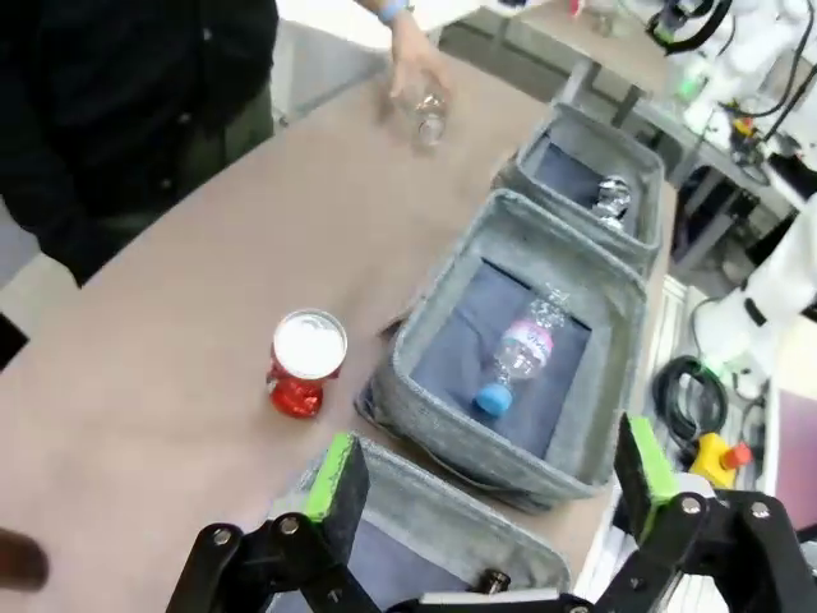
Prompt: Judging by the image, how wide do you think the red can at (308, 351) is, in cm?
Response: 4.9 centimeters

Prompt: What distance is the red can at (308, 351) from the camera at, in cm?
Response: 32.2 centimeters

